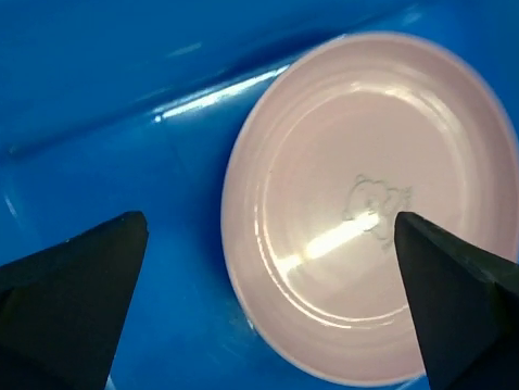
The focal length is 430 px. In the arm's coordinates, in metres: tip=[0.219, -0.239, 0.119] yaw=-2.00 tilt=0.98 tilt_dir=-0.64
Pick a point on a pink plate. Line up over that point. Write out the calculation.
Pink plate: pixel (380, 125)
Spot straight below the gripper: (236, 213)
Gap right in the image ≈ 0.093 m
Gap up in the image ≈ 0.054 m
Image right, in the arm's axes = (cos(yaw), sin(yaw)) = (cos(-2.00), sin(-2.00)) = (-0.416, -0.909)
Image up, in the arm's axes = (-sin(yaw), cos(yaw)) = (0.909, -0.416)
Move = gap right × image right + gap up × image up = 0.093 × (-0.416, -0.909) + 0.054 × (0.909, -0.416) = (0.010, -0.107) m
Goal = tip + move = (0.219, -0.239) + (0.010, -0.107) = (0.229, -0.346) m
Distance to move = √(0.010² + (-0.107)²) = 0.107 m
Already lined up (within 0.02 m)? 0.107 ≥ 0.02, so no
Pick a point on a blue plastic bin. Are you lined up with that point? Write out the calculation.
Blue plastic bin: pixel (114, 40)
Spot straight below the gripper: (236, 213)
Gap right in the image ≈ -0.057 m
Gap up in the image ≈ 0.066 m
Image right, in the arm's axes = (cos(yaw), sin(yaw)) = (cos(-2.00), sin(-2.00)) = (-0.416, -0.909)
Image up, in the arm's axes = (-sin(yaw), cos(yaw)) = (0.909, -0.416)
Move = gap right × image right + gap up × image up = -0.057 × (-0.416, -0.909) + 0.066 × (0.909, -0.416) = (0.084, 0.024) m
Goal = tip + move = (0.219, -0.239) + (0.084, 0.024) = (0.303, -0.215) m
Distance to move = √(0.084² + 0.024²) = 0.087 m
Lined up (within 0.02 m)? 0.087 ≥ 0.02, so no
